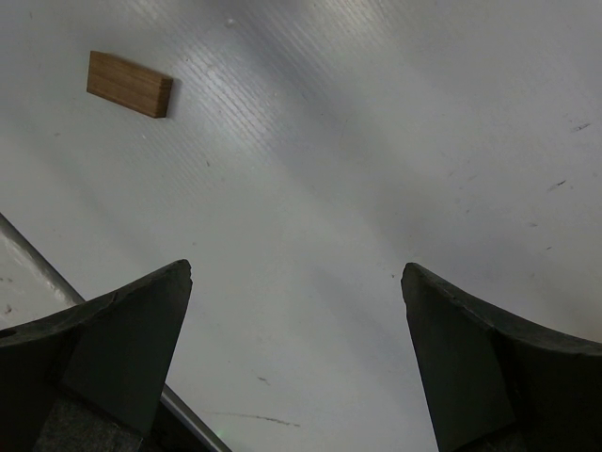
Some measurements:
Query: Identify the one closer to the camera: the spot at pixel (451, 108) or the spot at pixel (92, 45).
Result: The spot at pixel (451, 108)
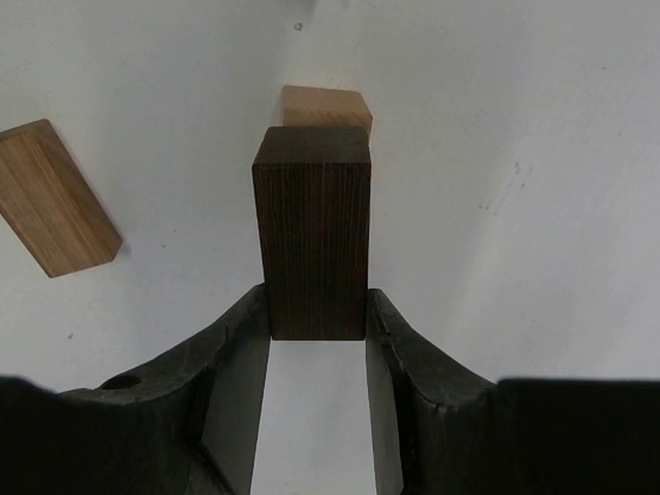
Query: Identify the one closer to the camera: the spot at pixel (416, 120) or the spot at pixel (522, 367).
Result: The spot at pixel (416, 120)
